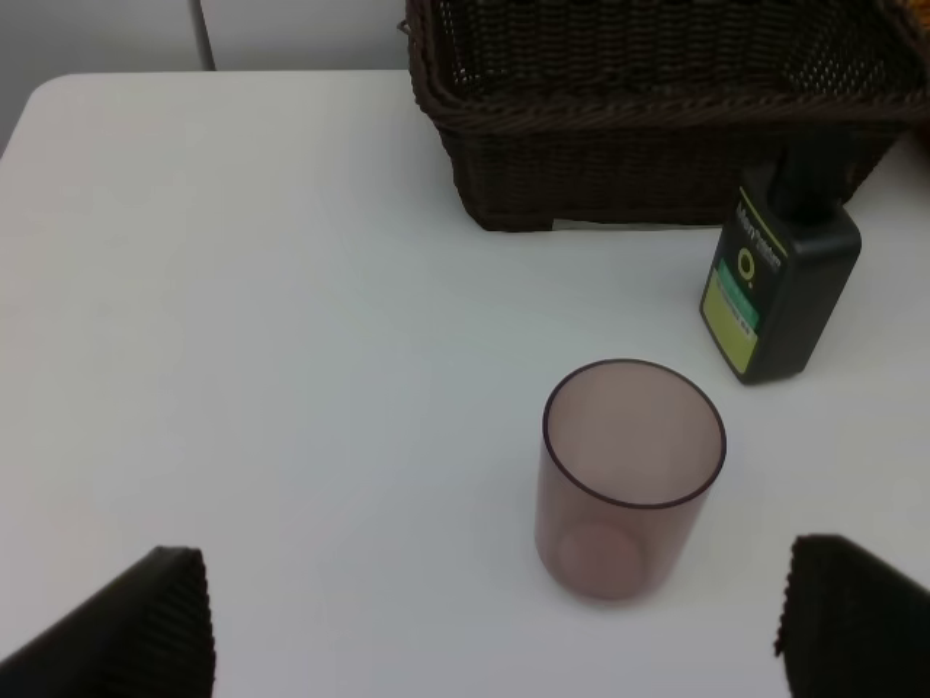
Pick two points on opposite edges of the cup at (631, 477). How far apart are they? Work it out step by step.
Actual span: about 9.9 cm
Edges: (623, 598), (639, 361)
Span in the image = sqrt((639 - 623)^2 + (598 - 361)^2) = 238 px
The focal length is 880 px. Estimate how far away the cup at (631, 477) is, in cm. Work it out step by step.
Distance = focal length * actual span / span in the image = 880 * 9.9 / 238 = 36.6 cm
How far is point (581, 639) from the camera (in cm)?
36.9
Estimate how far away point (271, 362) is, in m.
0.464
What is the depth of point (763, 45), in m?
0.613
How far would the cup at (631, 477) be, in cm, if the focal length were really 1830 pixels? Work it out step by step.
Distance = focal length * actual span / span in the image = 1830 * 9.9 / 238 = 76.1 cm
